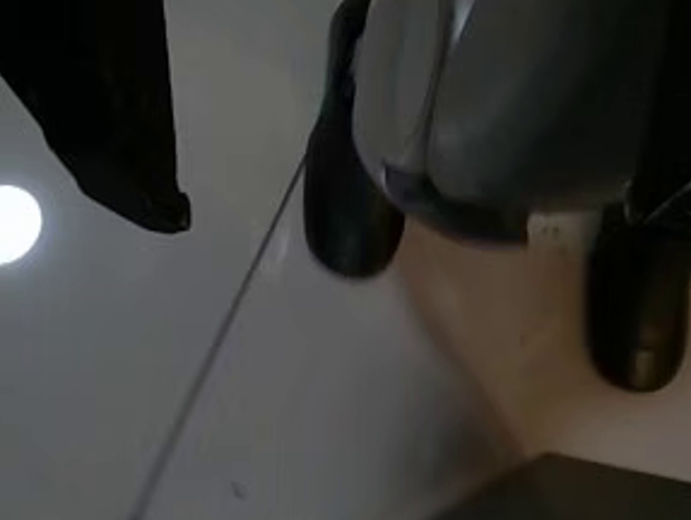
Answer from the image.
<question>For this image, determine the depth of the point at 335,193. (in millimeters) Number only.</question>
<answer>621</answer>
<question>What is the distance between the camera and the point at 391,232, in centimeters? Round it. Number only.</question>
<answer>63</answer>
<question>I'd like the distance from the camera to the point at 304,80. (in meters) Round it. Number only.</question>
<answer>0.64</answer>
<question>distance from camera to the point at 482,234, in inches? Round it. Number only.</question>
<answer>14</answer>
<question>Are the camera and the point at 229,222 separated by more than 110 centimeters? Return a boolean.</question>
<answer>false</answer>
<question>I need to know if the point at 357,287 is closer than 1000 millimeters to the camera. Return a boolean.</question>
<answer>true</answer>
